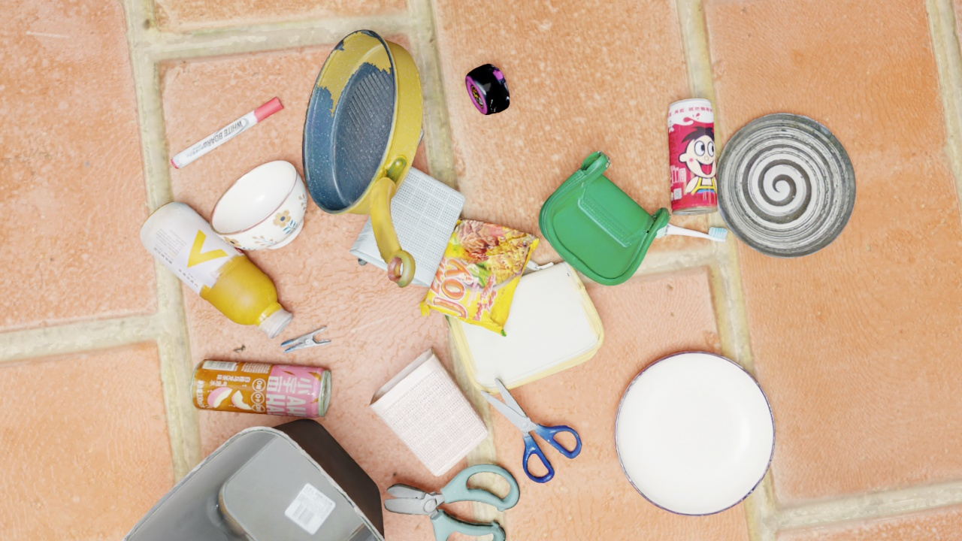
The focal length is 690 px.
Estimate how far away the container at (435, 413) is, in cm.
78.3
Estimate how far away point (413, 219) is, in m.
0.74
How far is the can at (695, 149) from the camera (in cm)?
82.8
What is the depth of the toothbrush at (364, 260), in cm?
82.6
